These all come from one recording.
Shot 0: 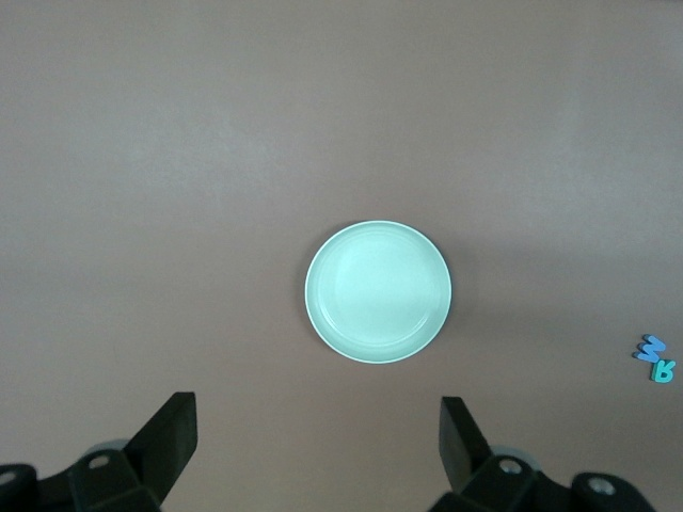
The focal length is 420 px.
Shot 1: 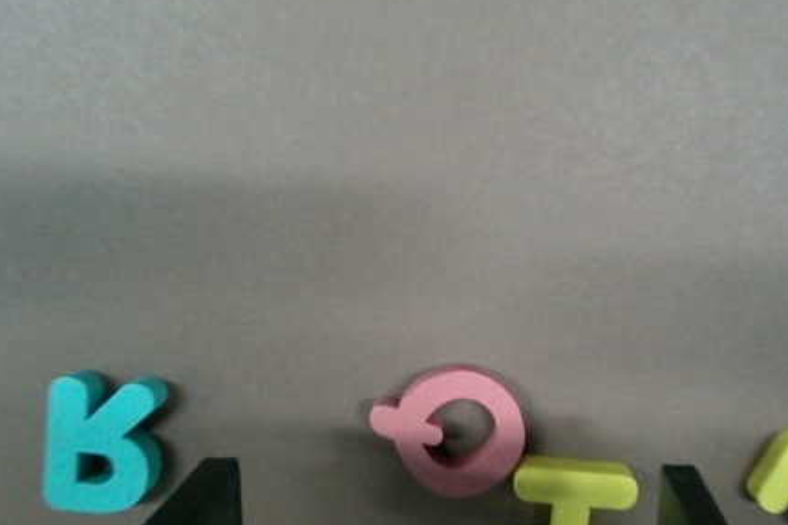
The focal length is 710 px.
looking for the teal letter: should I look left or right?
left

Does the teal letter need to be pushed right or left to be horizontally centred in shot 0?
left

